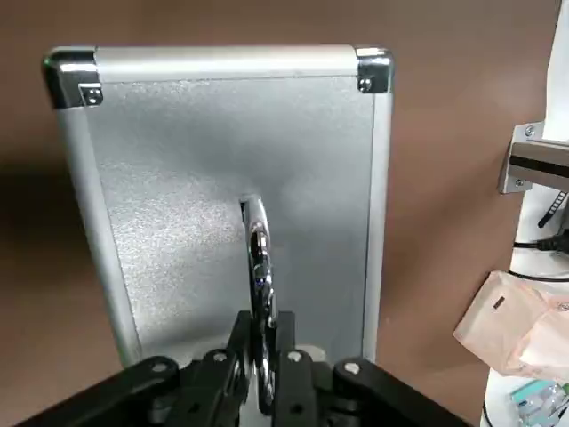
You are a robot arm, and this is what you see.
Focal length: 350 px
From the look of it, the surface at (324, 216) is 0.178 m from the camera.
Of the surface at (506, 305) and the surface at (417, 81), the one sitting further away is the surface at (506, 305).
Comparing the surface at (342, 172) with the surface at (209, 40), the nearer to the camera is the surface at (342, 172).
In camera coordinates, the surface at (368, 181) has a depth of 0.178 m.
In camera coordinates, the surface at (455, 217) has a depth of 0.400 m.
